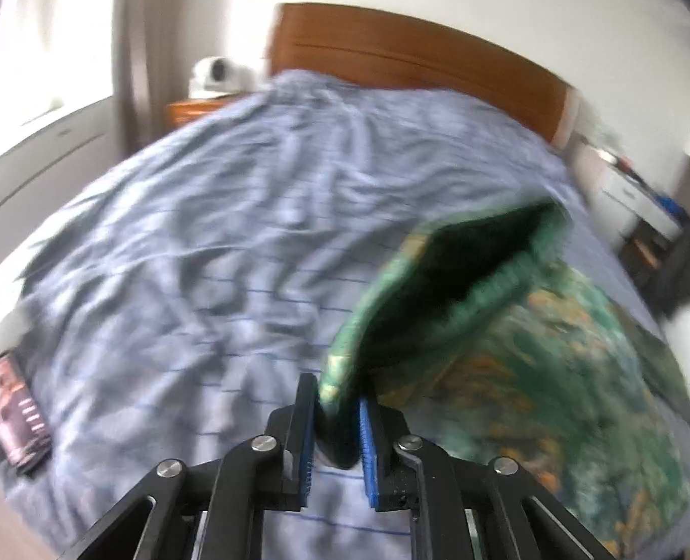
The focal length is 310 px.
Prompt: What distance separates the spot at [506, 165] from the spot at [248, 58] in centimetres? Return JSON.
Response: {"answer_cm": 172.1}

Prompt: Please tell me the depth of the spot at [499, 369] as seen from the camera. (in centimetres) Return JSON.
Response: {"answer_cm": 34.6}

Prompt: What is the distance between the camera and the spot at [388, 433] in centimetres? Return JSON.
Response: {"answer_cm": 7.6}

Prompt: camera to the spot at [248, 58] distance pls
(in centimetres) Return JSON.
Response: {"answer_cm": 163.7}

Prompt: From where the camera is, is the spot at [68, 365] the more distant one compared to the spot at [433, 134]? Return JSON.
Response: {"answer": false}

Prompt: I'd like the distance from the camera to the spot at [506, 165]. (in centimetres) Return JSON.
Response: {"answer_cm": 118.8}

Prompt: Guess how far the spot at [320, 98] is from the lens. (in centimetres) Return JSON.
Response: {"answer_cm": 126.7}

